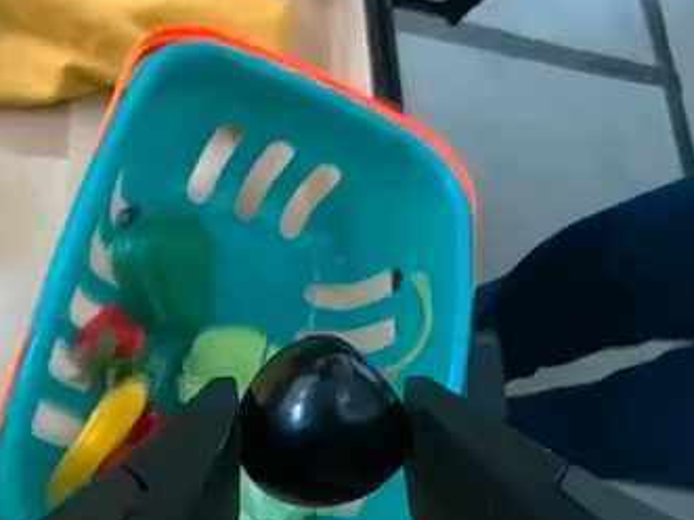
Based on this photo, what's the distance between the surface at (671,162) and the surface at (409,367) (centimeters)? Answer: 198.4
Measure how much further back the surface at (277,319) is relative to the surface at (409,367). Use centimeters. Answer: 5.6
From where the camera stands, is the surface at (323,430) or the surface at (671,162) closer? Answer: surface at (323,430)
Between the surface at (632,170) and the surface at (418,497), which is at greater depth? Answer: surface at (632,170)
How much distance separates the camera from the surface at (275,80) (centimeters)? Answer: 29.8
